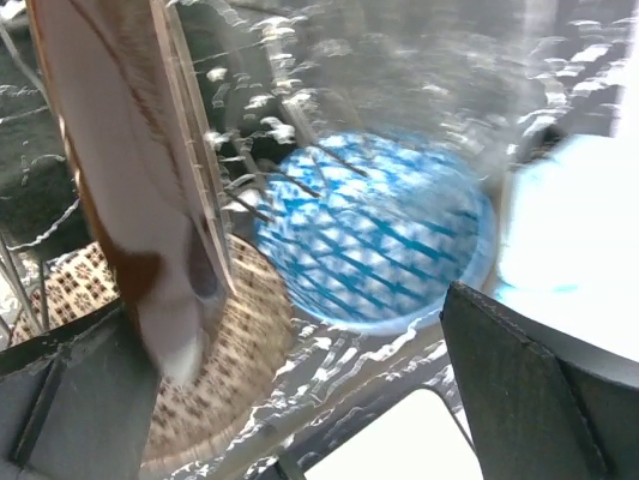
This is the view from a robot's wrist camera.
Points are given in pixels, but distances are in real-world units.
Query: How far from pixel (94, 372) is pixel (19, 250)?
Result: Roughly 0.176 metres.
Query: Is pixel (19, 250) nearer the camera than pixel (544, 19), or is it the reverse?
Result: Pixel (19, 250).
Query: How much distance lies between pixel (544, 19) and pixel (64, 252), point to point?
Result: Roughly 0.399 metres.
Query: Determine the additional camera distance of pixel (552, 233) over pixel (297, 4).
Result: Roughly 0.121 metres.
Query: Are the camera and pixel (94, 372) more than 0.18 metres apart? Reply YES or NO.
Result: NO.
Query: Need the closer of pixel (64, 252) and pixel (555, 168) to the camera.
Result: Pixel (64, 252).
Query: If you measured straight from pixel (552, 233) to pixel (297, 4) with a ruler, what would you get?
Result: Roughly 0.266 metres.
